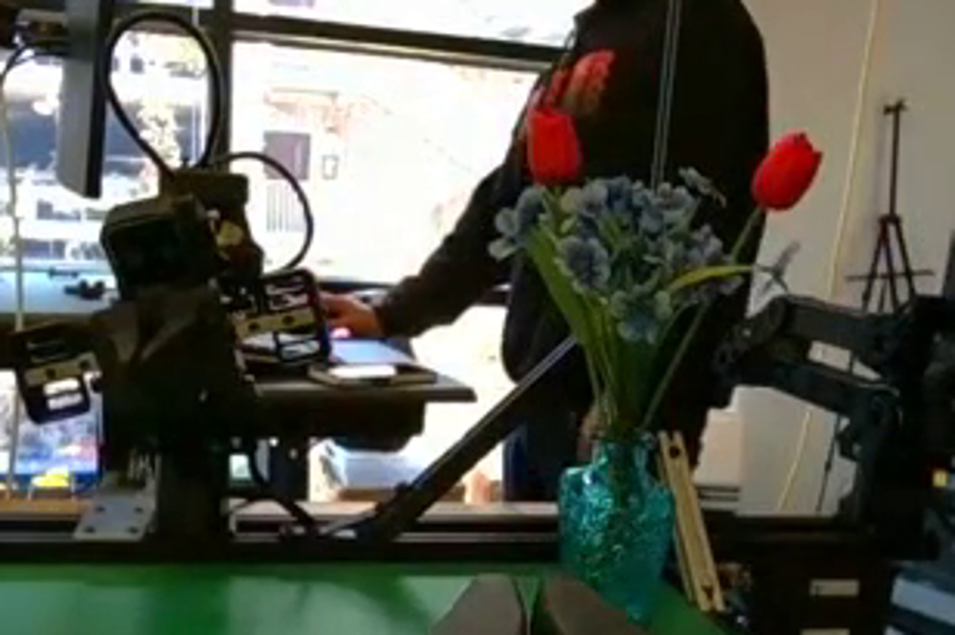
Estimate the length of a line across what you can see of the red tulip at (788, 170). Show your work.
Actual size ≈ 4.5 cm
Edges: (762, 205), (809, 143)
Size in pixels = √((809 - 762)² + (205 - 143)²) = 78 px
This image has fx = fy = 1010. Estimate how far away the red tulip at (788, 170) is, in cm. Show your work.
Depth = focal length × actual size / size in pixels = 1010 × 4.5 / 78 = 58.3 cm
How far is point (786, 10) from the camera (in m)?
3.348
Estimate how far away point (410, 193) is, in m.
3.710
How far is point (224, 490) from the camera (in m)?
0.767
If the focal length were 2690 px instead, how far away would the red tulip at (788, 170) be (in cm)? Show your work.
Depth = focal length × actual size / size in pixels = 2690 × 4.5 / 78 = 155.2 cm
